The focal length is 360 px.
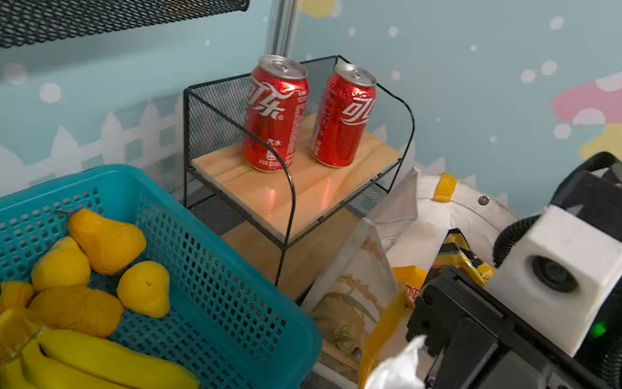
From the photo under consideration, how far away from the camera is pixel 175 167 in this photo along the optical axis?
63.8 centimetres

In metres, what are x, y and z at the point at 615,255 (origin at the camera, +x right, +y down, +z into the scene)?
(0.111, 0.021, 0.124)

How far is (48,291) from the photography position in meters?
0.397

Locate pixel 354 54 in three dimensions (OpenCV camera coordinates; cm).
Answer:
(7.9, -23.2, 64.8)

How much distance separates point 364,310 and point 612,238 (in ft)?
0.848

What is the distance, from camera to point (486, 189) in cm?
61.5

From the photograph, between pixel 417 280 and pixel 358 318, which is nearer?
pixel 417 280

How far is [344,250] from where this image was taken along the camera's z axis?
0.349 m

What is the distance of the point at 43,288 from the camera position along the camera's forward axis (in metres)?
0.406

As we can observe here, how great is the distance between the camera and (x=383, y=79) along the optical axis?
63.7 centimetres

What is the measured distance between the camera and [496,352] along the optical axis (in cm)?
17.3

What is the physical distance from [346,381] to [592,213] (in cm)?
38.5

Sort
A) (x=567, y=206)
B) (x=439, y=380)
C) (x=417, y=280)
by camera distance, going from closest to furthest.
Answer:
(x=567, y=206)
(x=439, y=380)
(x=417, y=280)

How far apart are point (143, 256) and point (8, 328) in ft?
0.662

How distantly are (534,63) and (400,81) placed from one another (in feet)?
0.664

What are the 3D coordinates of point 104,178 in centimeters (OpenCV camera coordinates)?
(-25.6, -1.7, 46.9)

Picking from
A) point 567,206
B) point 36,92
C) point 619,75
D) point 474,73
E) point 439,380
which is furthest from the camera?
point 474,73

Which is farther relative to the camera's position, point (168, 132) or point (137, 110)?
point (168, 132)

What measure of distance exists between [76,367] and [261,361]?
0.183 m

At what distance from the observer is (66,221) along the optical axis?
451mm

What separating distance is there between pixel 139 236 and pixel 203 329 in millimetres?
136

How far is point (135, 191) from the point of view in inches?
18.99

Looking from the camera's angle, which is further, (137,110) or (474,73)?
(474,73)
